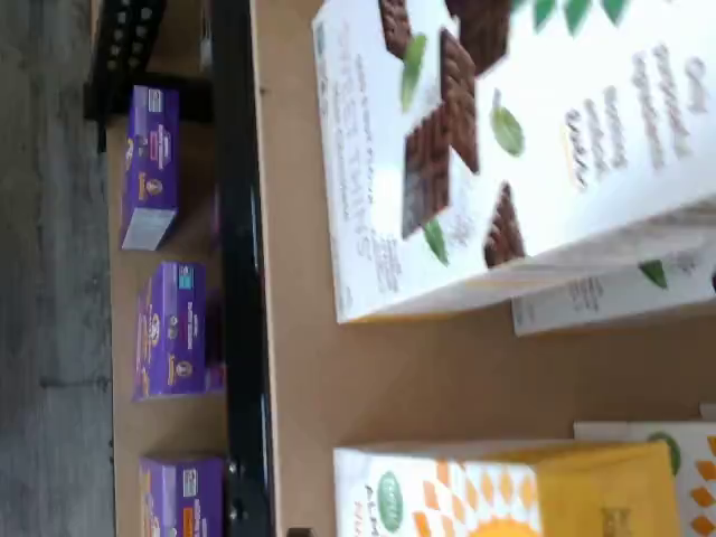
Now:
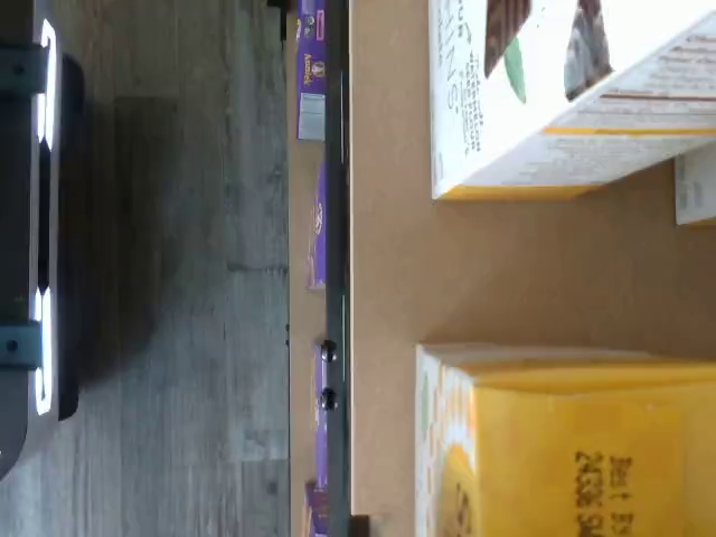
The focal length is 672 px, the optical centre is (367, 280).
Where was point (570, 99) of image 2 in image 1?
[489, 267]
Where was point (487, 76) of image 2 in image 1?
[404, 238]
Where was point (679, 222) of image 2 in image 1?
[518, 333]
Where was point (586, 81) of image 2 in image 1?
[504, 258]
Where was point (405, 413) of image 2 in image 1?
[327, 511]
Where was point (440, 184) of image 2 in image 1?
[348, 311]
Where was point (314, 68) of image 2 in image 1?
[149, 186]
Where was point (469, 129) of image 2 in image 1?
[384, 274]
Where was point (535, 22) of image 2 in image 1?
[455, 212]
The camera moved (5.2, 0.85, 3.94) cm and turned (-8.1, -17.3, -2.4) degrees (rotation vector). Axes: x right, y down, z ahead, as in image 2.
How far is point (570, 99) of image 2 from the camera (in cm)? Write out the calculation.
Match in image 1: (489, 267)
Lens distortion: small
Without the rotation = (489, 267) rotated by (8.1, 17.3, 2.4) degrees = (724, 174)
Disparity in x = 724 - 570 = 154 px
Pixels from centre = 724 - 367 = 357 px
Depth = (focal length * move right - pixels from centre * move ahead) / disparity = (672 * 5.2 - 357 * 3.94) / 154 = (3494.4 - 1406.58) / 154 = 2087.82 / 154 = 13.6 cm
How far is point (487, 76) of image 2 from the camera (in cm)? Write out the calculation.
Match in image 1: (404, 238)
Lens distortion: small
Without the rotation = (404, 238) rotated by (8.1, 17.3, 2.4) degrees = (625, 141)
Disparity in x = 625 - 487 = 138 px
Pixels from centre = 625 - 367 = 258 px
Depth = (focal length * move right - pixels from centre * move ahead) / disparity = (672 * 5.2 - 258 * 3.94) / 138 = (3494.4 - 1016.52) / 138 = 2477.88 / 138 = 18.0 cm
